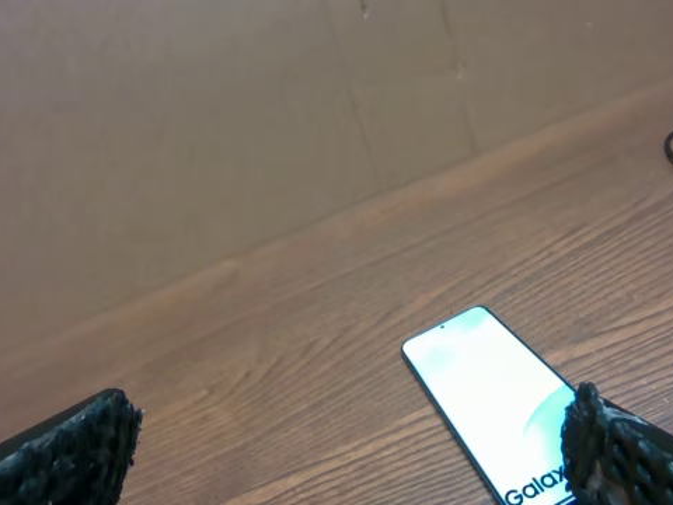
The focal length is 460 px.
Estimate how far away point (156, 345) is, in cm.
49.2
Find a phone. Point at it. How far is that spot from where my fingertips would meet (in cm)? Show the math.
Where the fingertips would meet: at (351, 415), depth: about 9.5 cm
Phone: at (497, 390), depth: about 28.8 cm
Forward = object depth - fingertip depth = 28.8 - 9.5 = 19.3 cm
Right of the fingertips: about 9.0 cm
Down from the fingertips: about 5.3 cm
Distance = sqrt(forward^2 + right^2 + down^2) = sqrt(19.3^2 + 9.0^2 + 5.3^2) = 21.9 cm
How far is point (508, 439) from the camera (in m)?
0.257
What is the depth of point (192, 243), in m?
0.607
